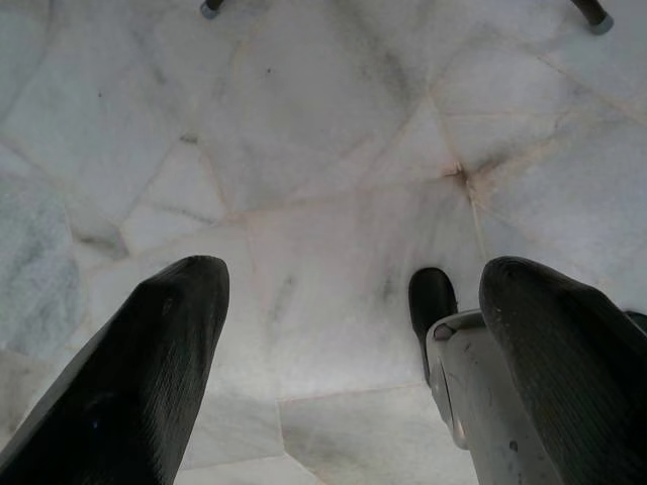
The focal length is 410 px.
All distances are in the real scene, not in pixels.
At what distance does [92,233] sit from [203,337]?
79.9 centimetres

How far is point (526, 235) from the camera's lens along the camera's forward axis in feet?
2.104

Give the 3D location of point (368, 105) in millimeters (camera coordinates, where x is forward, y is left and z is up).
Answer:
(686, -69, 227)

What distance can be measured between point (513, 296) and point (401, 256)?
0.585 m

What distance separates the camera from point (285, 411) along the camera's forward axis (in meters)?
0.687

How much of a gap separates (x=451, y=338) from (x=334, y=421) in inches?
18.46

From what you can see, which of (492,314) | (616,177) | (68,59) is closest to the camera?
(492,314)

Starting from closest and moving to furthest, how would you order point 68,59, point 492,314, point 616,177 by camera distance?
1. point 492,314
2. point 616,177
3. point 68,59

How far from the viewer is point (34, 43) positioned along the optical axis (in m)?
0.830

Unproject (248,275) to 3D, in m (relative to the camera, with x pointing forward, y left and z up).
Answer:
(0.705, 0.137, -0.060)

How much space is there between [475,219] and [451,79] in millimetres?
235

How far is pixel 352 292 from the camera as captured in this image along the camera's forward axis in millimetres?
675

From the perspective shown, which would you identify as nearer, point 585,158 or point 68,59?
point 585,158

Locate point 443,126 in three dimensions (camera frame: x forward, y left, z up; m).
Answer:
(0.667, -0.189, 0.186)

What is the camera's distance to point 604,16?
1.968 ft

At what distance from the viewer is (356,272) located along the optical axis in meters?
0.675

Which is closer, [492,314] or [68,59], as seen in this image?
[492,314]

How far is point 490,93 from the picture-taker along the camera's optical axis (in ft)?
2.157

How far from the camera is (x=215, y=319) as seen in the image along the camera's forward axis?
94mm

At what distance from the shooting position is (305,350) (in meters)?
0.684

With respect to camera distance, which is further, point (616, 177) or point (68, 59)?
point (68, 59)

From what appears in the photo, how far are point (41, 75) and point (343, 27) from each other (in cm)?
61.7

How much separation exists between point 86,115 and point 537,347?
90.7cm
